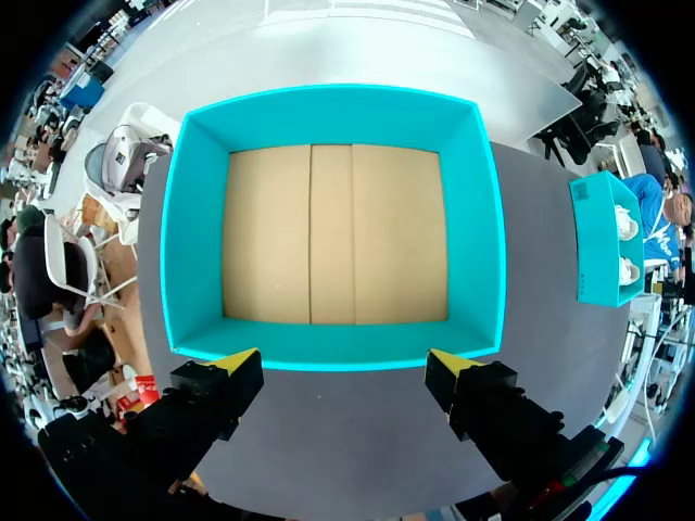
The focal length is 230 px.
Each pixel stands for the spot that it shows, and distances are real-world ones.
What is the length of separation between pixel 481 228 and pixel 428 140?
6.53 inches

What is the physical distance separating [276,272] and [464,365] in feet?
0.966

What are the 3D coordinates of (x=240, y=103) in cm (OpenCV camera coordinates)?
(-12.6, -19.6, 20.5)

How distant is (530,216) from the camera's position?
1.117ft

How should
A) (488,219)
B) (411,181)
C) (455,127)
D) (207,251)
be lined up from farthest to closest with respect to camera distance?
(411,181) → (207,251) → (455,127) → (488,219)

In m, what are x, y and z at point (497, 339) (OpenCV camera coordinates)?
(0.165, 0.079, 0.200)

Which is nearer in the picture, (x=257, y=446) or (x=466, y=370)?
(x=466, y=370)

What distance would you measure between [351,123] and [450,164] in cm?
15.8

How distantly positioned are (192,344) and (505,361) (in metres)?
0.519

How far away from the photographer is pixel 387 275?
33.2 cm

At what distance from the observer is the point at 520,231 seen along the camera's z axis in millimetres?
340

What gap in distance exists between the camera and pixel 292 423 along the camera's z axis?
0.337m

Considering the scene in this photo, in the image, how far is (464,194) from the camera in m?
0.270

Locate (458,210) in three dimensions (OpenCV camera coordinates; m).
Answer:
(0.161, -0.079, 0.291)

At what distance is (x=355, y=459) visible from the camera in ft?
1.112

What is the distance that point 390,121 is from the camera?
0.859ft

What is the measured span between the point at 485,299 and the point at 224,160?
428 millimetres

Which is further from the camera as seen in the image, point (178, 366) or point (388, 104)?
point (178, 366)

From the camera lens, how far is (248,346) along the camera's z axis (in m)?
0.231

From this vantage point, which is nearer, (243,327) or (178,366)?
(243,327)

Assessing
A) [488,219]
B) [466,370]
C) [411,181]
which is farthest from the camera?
[411,181]

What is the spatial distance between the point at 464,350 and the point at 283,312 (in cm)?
25.0

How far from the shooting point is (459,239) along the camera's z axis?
0.295 metres
